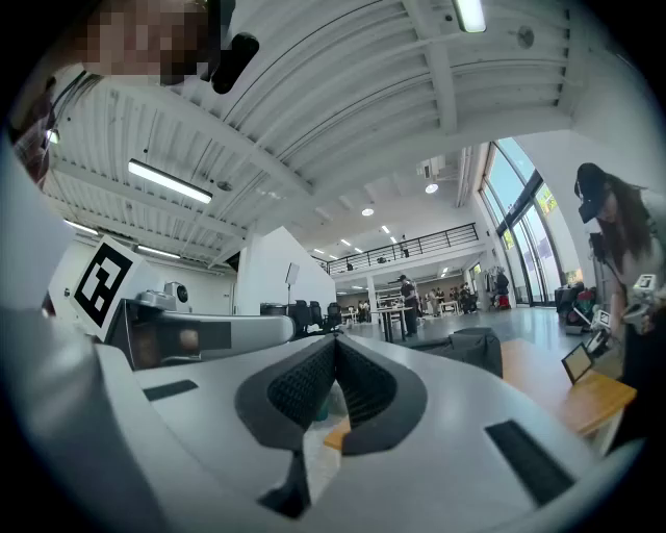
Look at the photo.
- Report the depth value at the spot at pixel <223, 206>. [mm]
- It's about 2462 millimetres away.
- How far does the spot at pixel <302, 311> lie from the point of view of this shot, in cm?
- The depth is 373.2 centimetres.
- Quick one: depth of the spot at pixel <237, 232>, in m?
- The camera is 3.173 metres from the spot at pixel <237, 232>.
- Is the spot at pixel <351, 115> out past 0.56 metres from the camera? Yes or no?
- Yes
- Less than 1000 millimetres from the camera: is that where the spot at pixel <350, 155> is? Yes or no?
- No
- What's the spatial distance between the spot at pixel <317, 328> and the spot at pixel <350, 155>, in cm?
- About 344.4 centimetres.
